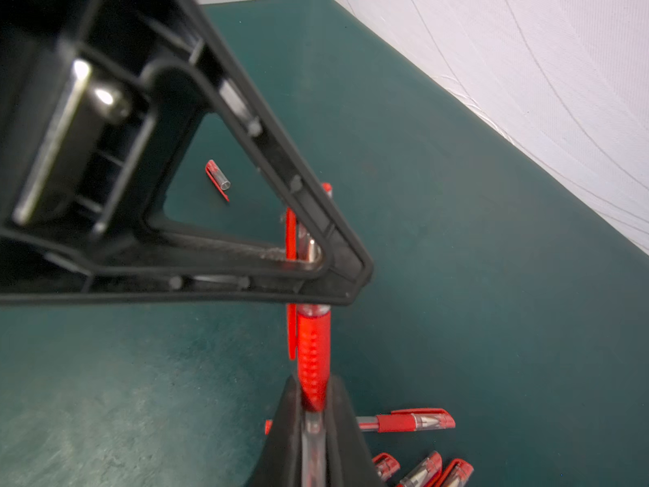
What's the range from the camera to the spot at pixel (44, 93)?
around 4.4 cm
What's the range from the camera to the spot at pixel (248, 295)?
around 7.3 cm
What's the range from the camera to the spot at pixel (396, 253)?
around 31.0 cm
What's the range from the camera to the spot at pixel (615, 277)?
around 41.1 cm
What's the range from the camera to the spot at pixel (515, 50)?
around 44.0 cm
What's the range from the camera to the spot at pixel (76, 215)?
around 5.7 cm
